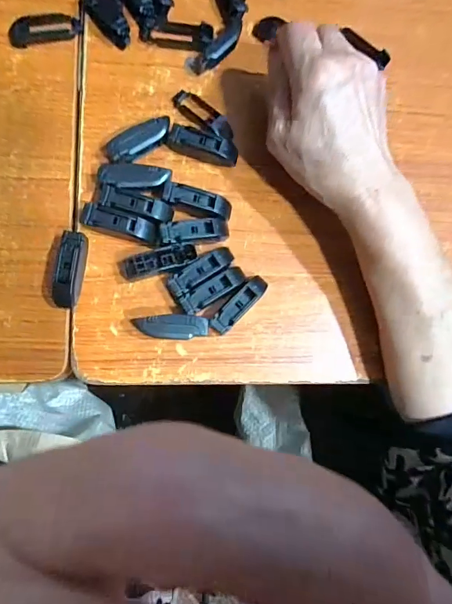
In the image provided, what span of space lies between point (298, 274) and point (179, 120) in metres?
0.16

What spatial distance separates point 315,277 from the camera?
1.073 feet

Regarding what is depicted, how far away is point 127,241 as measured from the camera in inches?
12.07

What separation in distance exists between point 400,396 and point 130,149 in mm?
276

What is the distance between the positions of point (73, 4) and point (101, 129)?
11.3 centimetres

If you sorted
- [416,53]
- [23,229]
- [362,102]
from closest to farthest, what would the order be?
[362,102] < [23,229] < [416,53]

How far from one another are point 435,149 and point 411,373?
20.9cm

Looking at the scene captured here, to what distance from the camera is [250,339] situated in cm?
30.9

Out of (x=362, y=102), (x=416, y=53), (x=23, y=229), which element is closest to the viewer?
(x=362, y=102)

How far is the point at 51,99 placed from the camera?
0.32 m

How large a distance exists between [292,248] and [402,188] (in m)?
0.09

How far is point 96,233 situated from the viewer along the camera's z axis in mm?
304

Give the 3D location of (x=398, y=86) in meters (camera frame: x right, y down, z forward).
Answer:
(0.154, -0.190, 0.369)

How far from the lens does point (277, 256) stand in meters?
0.32

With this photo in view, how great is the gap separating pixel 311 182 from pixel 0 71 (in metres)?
0.26

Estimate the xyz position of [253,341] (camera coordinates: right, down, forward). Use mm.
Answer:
(22, 31, 309)

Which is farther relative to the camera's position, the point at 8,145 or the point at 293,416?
the point at 293,416

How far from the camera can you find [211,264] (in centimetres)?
29.9

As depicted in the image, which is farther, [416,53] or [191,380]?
[416,53]

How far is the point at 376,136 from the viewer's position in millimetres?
277

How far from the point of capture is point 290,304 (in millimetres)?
320

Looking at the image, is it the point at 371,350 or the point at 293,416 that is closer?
the point at 371,350

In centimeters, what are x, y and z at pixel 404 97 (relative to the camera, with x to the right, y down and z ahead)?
(15.8, -18.0, 36.8)
